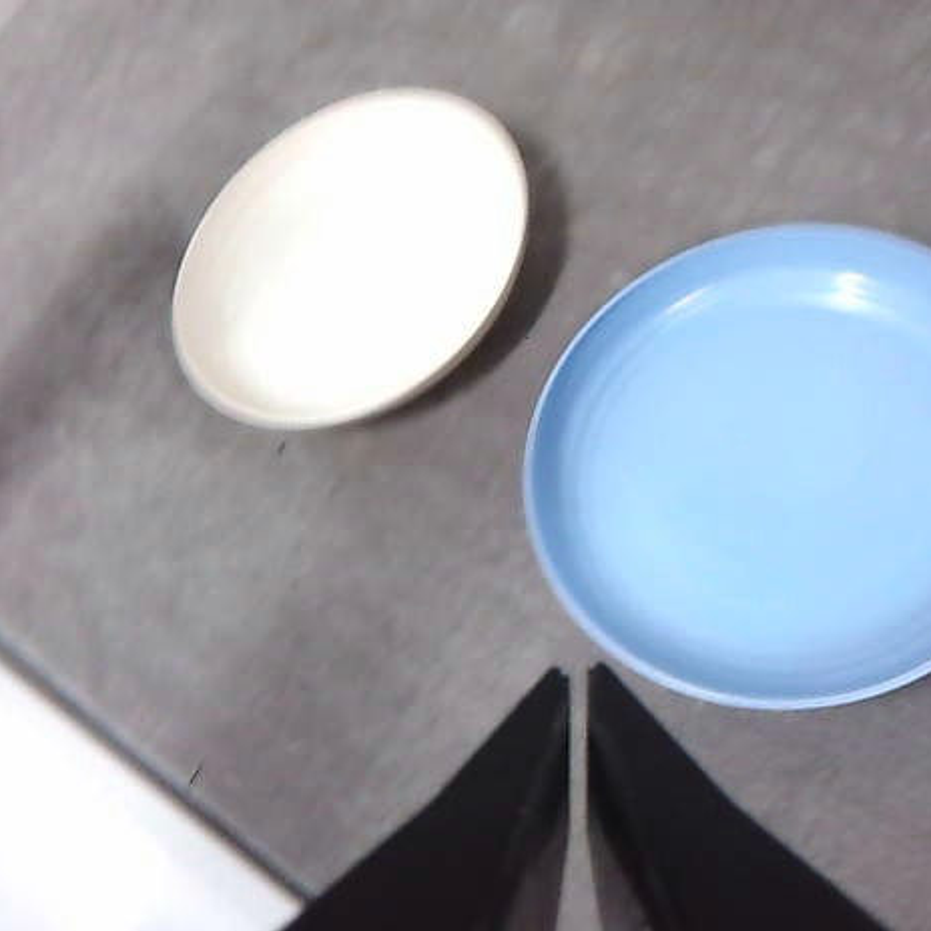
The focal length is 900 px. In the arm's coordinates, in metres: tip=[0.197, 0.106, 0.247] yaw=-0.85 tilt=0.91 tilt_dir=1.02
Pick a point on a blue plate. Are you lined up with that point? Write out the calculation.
Blue plate: at (801, 460)
Where the gripper would land if lowered vertically: (804, 856)
Error right in the picture ≈ 0.016 m
Error up in the picture ≈ 0.144 m
Picture right, in the arm's axes = (cos(yaw), sin(yaw)) = (cos(-0.85), sin(-0.85)) = (0.660, -0.751)
Picture up, in the arm's axes = (-sin(yaw), cos(yaw)) = (0.751, 0.660)
Move = error right * picture right + error up * picture up = 0.016 * (0.660, -0.751) + 0.144 * (0.751, 0.660) = (0.119, 0.083) m
Goal = tip + move = (0.197, 0.106) + (0.119, 0.083) = (0.316, 0.189) m
Length of the move = sqrt(0.119^2 + 0.083^2) = 0.145 m
Lined up (within 0.02 m)? 0.145 >= 0.02, so no
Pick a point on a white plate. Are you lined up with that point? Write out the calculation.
White plate: at (350, 265)
Where the gripper would land if lowered vertically: (804, 856)
Error right in the picture ≈ -0.202 m
Error up in the picture ≈ 0.292 m
Picture right, in the arm's axes = (cos(yaw), sin(yaw)) = (cos(-0.85), sin(-0.85)) = (0.660, -0.751)
Picture up, in the arm's axes = (-sin(yaw), cos(yaw)) = (0.751, 0.660)
Move = error right * picture right + error up * picture up = -0.202 * (0.660, -0.751) + 0.292 * (0.751, 0.660) = (0.086, 0.344) m
Goal = tip + move = (0.197, 0.106) + (0.086, 0.344) = (0.283, 0.450) m
Length of the move = sqrt(0.086^2 + 0.344^2) = 0.355 m
Lined up (within 0.02 m)? 0.355 >= 0.02, so no
